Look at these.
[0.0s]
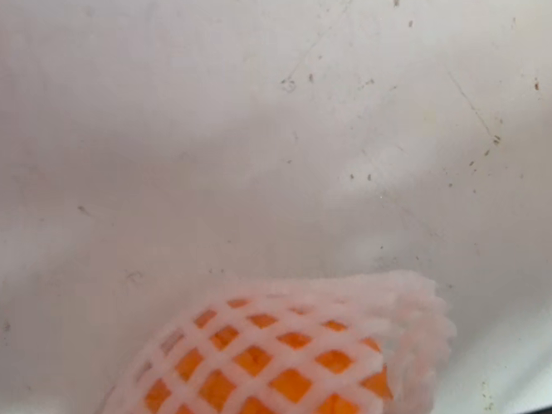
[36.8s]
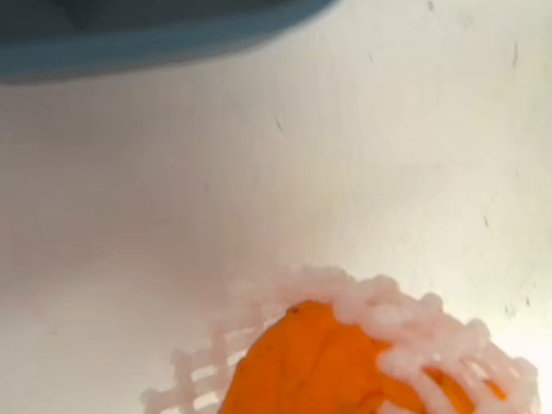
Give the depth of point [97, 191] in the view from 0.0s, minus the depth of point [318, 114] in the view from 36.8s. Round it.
-0.06 m

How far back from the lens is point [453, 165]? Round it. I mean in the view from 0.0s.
0.21 m

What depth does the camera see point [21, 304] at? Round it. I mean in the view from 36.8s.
0.20 m

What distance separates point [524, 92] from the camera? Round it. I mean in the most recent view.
0.22 m

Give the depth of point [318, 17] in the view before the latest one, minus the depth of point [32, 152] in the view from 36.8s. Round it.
-0.03 m

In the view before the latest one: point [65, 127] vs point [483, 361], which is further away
Point [483, 361]

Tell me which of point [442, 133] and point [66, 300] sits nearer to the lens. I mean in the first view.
Point [66, 300]

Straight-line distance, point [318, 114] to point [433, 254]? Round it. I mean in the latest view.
0.07 m

